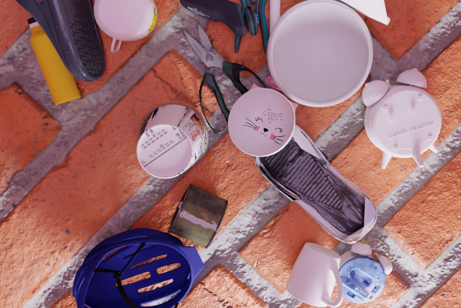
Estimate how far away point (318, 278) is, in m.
0.802
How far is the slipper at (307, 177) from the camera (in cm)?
83.2
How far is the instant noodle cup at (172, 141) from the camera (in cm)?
78.2
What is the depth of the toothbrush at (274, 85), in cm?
84.0
